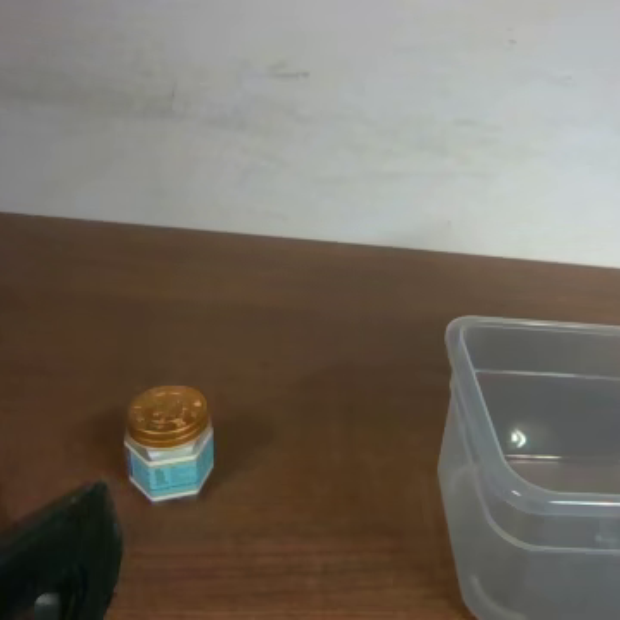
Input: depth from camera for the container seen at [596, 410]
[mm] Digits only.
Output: 350
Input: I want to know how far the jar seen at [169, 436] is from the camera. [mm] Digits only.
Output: 275
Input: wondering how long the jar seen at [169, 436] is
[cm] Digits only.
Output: 5.9
